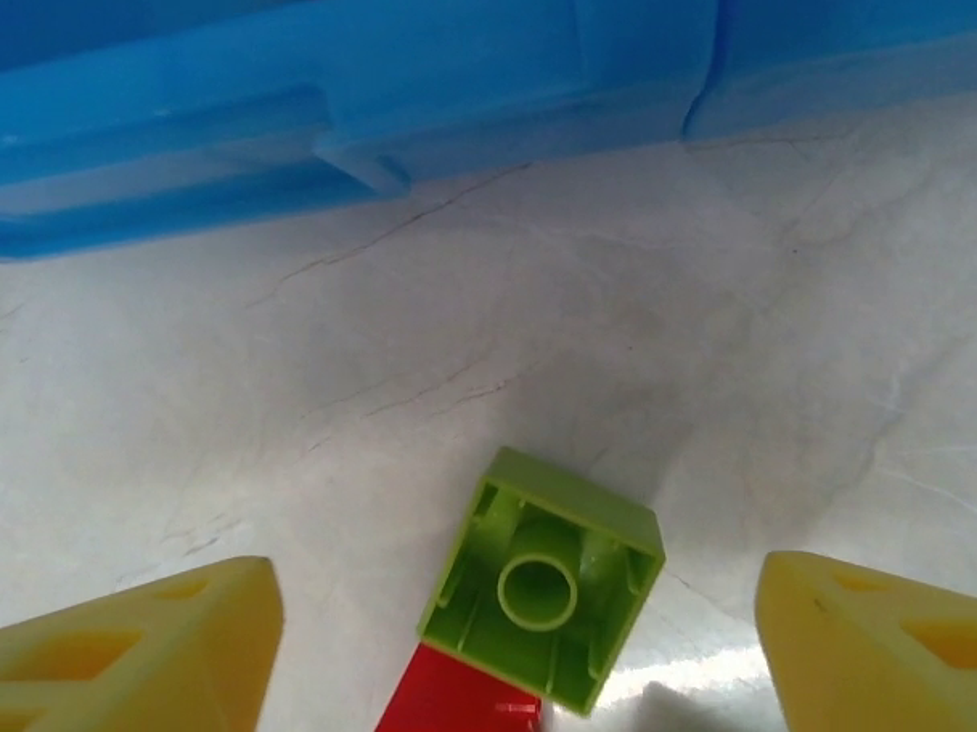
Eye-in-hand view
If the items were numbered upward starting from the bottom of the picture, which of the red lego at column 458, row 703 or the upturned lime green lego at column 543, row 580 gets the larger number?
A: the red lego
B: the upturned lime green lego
B
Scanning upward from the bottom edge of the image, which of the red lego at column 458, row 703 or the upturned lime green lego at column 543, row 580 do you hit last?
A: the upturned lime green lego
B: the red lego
A
